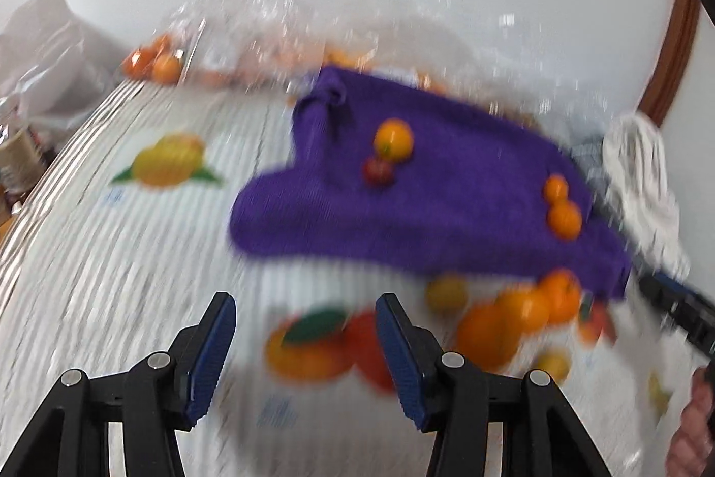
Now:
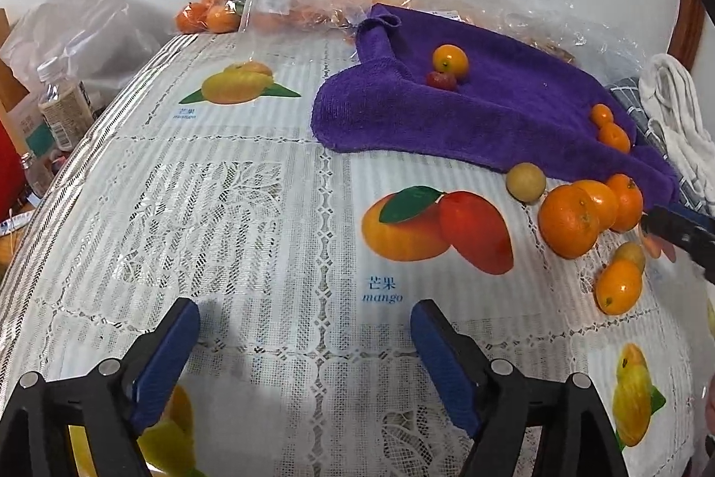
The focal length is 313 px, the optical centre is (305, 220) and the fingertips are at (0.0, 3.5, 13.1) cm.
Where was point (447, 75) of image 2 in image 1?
[384, 163]
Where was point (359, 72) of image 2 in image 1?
[278, 182]
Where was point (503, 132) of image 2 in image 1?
[431, 241]
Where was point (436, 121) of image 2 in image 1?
[359, 231]
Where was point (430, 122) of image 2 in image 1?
[353, 232]
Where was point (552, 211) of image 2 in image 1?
[469, 332]
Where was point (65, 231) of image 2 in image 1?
[6, 320]
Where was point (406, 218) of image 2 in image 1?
[310, 344]
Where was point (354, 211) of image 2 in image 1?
[260, 331]
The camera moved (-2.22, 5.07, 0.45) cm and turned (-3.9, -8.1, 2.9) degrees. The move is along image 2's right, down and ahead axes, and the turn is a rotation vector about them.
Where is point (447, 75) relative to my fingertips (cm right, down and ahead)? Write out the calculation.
Match in image 1: (384, 163)
Lens distortion: too large to triangulate
Estimated depth: about 19.9 cm
Right of the camera: about 10.6 cm
Down from the camera: about -10.9 cm
From the fingertips = (right, down, depth) - fingertips = (10.6, -10.9, 19.9) - (0.0, 3.5, 13.1) = (10.6, -14.4, 6.8) cm
Would the fingertips close on that exact spot? no
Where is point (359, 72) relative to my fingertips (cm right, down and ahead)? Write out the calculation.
Match in image 1: (278, 182)
Lens distortion: too large to triangulate
Estimated depth: about 16.5 cm
Right of the camera: about 3.1 cm
Down from the camera: about -8.5 cm
From the fingertips = (right, down, depth) - fingertips = (3.1, -8.5, 16.5) - (0.0, 3.5, 13.1) = (3.1, -12.0, 3.4) cm
Would the fingertips close on that exact spot? no
